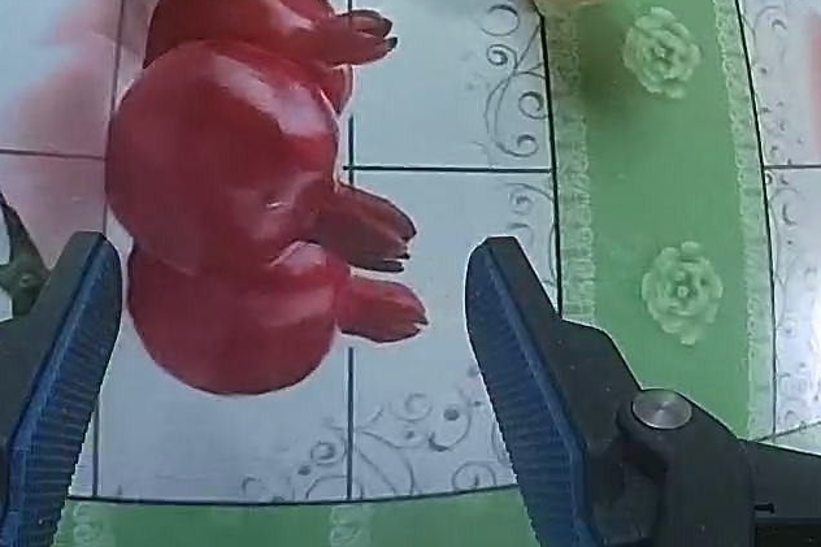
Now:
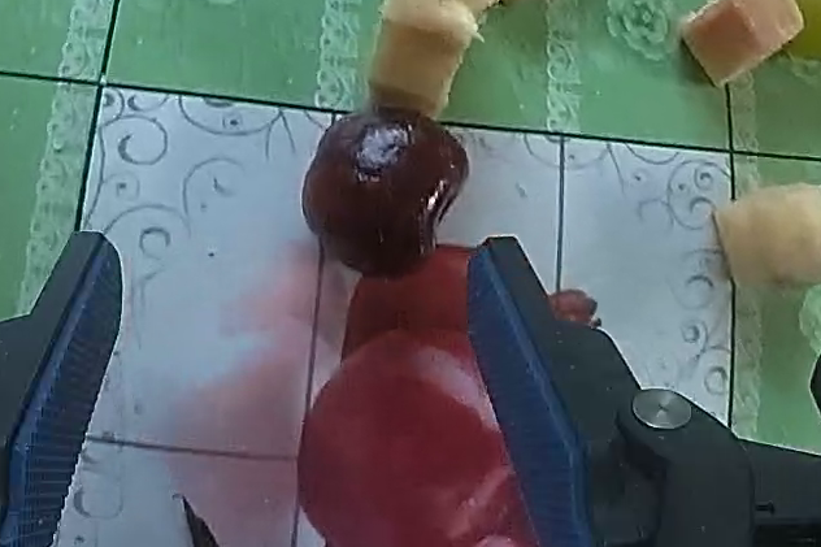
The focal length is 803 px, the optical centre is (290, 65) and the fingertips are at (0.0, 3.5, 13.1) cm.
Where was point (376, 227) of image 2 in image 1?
out of view
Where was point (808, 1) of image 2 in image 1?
out of view
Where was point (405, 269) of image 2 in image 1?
out of view
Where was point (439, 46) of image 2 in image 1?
out of view
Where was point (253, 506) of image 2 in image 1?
[64, 203]
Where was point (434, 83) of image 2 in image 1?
out of view
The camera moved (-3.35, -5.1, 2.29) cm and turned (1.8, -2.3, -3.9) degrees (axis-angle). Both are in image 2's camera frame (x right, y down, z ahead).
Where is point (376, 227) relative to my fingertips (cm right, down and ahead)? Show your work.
In image 1: out of view, so can't triangulate
Depth by eye: about 13.3 cm
Right of the camera = (x - centre x) * depth / focal length = (376 - 290) * 13.3 / 803 = 1.4 cm
Down from the camera = (y - centre y) * depth / focal length = (227 - 65) * 13.3 / 803 = 2.7 cm
Offset = (right, down, depth) - fingertips = (1.4, 2.7, 13.3) - (0.0, 3.5, 13.1) = (1.4, -0.8, 0.2) cm
Between the fingers? yes
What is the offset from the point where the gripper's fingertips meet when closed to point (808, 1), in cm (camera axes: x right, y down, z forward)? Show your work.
In image 1: out of view, so can't triangulate
Depth by eye: about 16.1 cm
Right of the camera: about 12.3 cm
Down from the camera: about -1.5 cm
Offset = (right, down, depth) - fingertips = (12.3, -1.5, 16.1) - (0.0, 3.5, 13.1) = (12.3, -5.0, 3.0) cm
Between the fingers? no
